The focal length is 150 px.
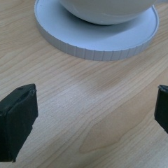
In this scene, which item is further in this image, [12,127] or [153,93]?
[153,93]

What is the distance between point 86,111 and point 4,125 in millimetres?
87

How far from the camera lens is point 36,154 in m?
0.118

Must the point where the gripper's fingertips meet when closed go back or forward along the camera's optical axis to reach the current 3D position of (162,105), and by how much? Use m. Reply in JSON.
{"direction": "back", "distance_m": 0.024}

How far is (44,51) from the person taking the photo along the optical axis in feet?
0.580

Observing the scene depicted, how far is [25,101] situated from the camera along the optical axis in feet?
0.255

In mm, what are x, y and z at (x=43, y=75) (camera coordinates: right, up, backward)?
(-42, 9, -159)

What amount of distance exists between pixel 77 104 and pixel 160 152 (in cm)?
8.2

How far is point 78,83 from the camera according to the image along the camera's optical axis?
0.157 metres

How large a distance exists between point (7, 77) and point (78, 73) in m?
0.073

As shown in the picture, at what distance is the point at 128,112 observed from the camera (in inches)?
5.66

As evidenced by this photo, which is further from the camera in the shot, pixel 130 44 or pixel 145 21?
pixel 145 21

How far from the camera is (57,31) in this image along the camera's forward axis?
0.177m

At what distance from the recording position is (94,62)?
0.174 m

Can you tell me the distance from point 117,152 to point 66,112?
5.5 centimetres

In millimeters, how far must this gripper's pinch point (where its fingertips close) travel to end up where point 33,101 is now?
46

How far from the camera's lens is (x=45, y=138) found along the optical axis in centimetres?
12.4

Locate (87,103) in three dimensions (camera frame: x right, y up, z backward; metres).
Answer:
(0.004, -0.018, -0.146)

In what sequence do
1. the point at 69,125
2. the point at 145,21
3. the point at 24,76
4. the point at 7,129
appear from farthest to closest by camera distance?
the point at 145,21, the point at 24,76, the point at 69,125, the point at 7,129

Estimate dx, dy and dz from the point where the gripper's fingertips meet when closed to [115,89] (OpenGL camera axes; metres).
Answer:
(0.024, 0.001, -0.043)

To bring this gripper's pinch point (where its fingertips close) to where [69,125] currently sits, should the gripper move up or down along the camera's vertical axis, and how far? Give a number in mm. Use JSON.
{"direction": "down", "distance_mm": 29}

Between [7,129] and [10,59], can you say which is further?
[10,59]

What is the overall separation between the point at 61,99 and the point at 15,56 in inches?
3.00

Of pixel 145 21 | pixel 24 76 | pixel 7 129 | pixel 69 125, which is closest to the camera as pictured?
pixel 7 129

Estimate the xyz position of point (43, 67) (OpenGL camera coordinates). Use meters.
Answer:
(-0.044, 0.018, -0.164)

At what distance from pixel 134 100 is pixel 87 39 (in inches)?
3.35

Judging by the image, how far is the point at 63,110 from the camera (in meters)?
0.139
